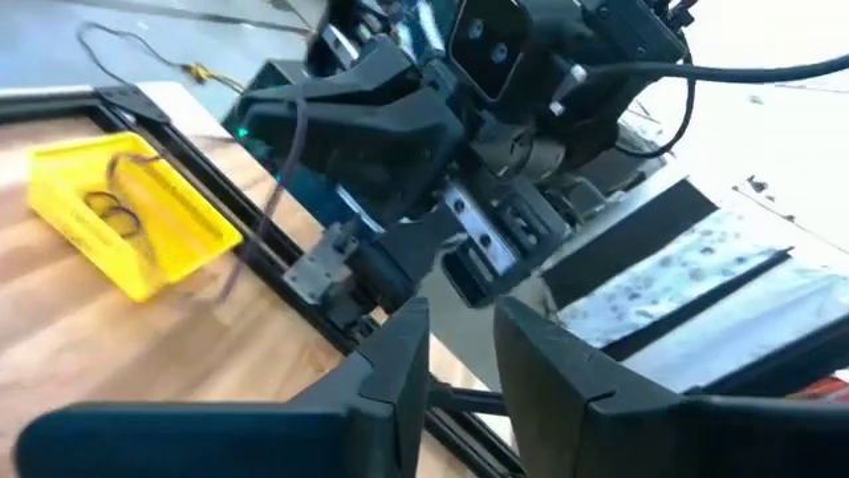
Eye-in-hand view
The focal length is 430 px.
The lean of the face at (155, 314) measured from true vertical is 90°.
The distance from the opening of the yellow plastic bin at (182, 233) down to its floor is 0.054 m.
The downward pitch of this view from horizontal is 24°.
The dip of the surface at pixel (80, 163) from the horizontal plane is 79°.
